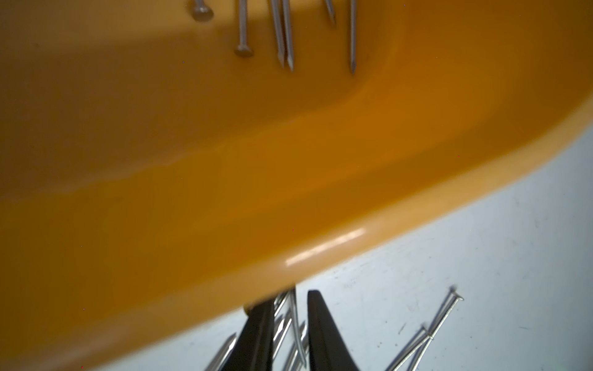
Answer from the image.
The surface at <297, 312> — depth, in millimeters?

About 109 mm.

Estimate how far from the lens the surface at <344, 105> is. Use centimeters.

Maybe 8.9 cm.

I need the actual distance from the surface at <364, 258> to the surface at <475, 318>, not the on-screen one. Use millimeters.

roughly 115 mm

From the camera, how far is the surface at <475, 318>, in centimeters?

15.2 cm from the camera.

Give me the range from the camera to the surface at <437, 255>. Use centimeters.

The depth is 12.9 cm.

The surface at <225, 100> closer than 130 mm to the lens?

Yes

